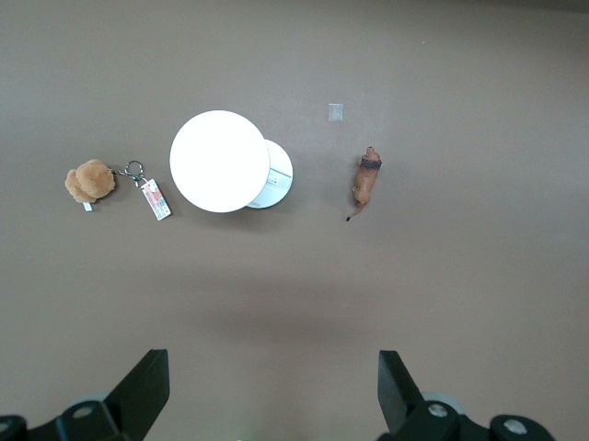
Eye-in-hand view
Prompt: Depth reading at the point at [21, 35]? Answer in a sentence.
Response: From the viewpoint of this photo, the point at [21, 35] is 0.608 meters away.

Prompt: Depth reading at the lion statue @ [366, 180]? Answer in a sentence.
Response: From the viewpoint of this photo, the lion statue @ [366, 180] is 0.590 meters away.

Prompt: Depth reading at the point at [332, 139]? Answer in a sentence.
Response: From the viewpoint of this photo, the point at [332, 139] is 0.632 meters away.

Prompt: Depth reading at the point at [388, 321]? Answer in a sentence.
Response: From the viewpoint of this photo, the point at [388, 321] is 0.667 meters away.

Prompt: Depth reading at the point at [196, 126]? Answer in a sentence.
Response: From the viewpoint of this photo, the point at [196, 126] is 0.410 meters away.

Prompt: Depth reading at the point at [264, 211]? Answer in a sentence.
Response: From the viewpoint of this photo, the point at [264, 211] is 0.644 meters away.

Prompt: Can you estimate how far the lion statue @ [366, 180] is from the point at [264, 211]? Answer in a sentence.
Response: Measured point to point, the point at [264, 211] and the lion statue @ [366, 180] are 0.189 meters apart.

